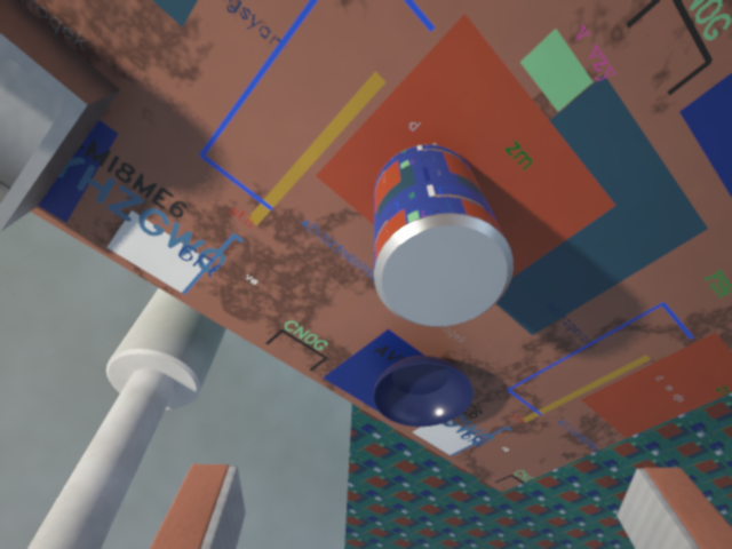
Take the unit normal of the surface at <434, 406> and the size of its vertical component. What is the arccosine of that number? roughly 50 degrees
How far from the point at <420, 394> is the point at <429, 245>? roughly 265 mm
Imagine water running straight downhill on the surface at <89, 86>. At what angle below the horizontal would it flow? roughly 90 degrees
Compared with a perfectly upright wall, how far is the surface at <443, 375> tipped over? roughly 87 degrees
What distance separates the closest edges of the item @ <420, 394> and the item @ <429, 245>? roughly 111 mm
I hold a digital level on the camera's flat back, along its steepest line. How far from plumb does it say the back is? roughly 54 degrees
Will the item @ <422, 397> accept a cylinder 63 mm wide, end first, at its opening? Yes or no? yes
